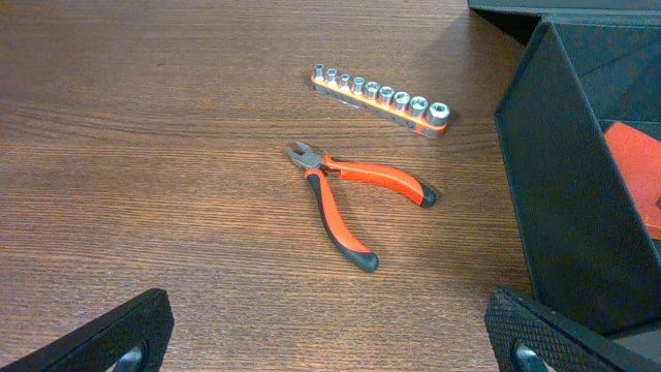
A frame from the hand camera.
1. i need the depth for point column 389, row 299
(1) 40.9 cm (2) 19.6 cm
(2) 19.6 cm
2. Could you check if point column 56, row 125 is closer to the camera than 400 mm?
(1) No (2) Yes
(2) Yes
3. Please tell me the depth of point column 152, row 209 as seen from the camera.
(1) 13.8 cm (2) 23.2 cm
(2) 23.2 cm
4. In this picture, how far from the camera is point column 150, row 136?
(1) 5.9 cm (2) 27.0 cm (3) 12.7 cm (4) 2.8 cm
(2) 27.0 cm
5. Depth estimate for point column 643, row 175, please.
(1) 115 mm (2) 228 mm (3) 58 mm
(2) 228 mm
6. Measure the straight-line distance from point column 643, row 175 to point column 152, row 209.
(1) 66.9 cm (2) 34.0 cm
(2) 34.0 cm
